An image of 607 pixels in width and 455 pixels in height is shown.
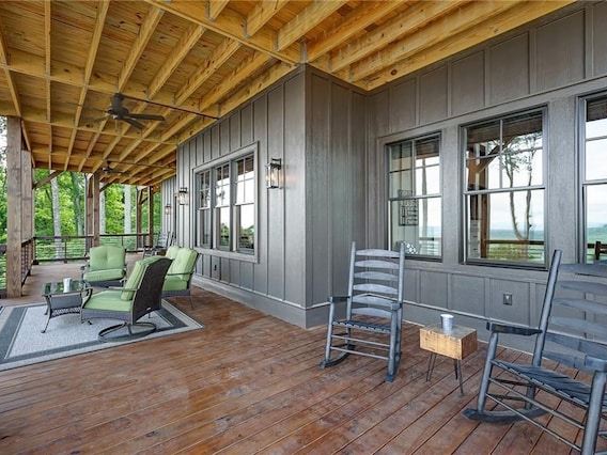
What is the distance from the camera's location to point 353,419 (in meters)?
2.14

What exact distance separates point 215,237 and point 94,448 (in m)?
4.82

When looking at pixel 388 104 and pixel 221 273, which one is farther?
pixel 221 273

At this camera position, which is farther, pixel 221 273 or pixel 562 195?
pixel 221 273

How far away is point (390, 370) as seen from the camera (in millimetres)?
2684

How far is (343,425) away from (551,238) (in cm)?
274

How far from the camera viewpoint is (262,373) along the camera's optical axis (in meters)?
2.80

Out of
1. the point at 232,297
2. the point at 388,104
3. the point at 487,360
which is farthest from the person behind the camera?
the point at 232,297

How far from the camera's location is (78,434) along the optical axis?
1993mm

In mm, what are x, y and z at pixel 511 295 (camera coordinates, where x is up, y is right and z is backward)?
(-728, 2232, -3401)

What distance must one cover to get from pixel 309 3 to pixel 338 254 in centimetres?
296

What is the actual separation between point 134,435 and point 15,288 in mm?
5526

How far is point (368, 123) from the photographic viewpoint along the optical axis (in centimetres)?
484

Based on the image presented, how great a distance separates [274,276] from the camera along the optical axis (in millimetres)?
4634

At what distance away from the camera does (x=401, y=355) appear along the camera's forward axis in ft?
10.2

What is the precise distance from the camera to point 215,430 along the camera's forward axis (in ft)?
6.63

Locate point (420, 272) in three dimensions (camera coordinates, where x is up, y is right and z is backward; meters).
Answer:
(-0.61, 1.56, -4.24)

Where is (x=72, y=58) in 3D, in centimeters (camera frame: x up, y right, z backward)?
(233, -318, -442)

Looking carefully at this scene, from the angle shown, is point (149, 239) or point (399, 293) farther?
point (149, 239)

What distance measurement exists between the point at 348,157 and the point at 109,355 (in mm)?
3731

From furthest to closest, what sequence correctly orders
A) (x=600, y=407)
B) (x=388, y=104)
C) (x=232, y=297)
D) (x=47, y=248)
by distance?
(x=47, y=248), (x=232, y=297), (x=388, y=104), (x=600, y=407)

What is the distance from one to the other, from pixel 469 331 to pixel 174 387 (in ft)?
8.04

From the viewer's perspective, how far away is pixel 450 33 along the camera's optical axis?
3.36m
